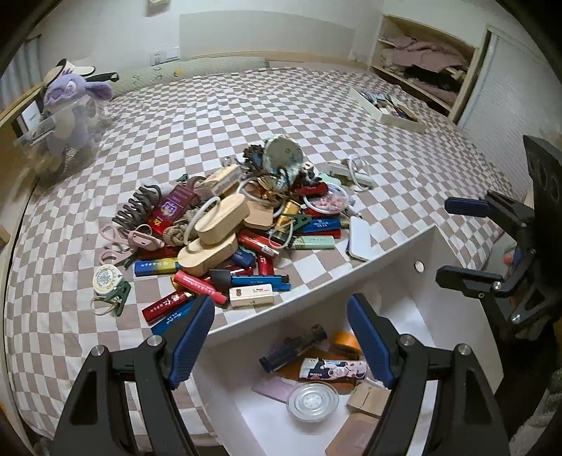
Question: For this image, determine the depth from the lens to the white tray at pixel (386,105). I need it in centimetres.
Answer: About 69.9 centimetres

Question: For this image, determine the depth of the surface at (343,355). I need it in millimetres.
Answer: About 233 millimetres

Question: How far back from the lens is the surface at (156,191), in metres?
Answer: About 0.317 metres

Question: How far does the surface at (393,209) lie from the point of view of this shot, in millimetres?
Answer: About 409 millimetres

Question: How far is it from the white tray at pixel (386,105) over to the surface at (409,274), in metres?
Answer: About 0.789 metres

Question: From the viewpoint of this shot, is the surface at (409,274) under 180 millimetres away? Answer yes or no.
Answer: No

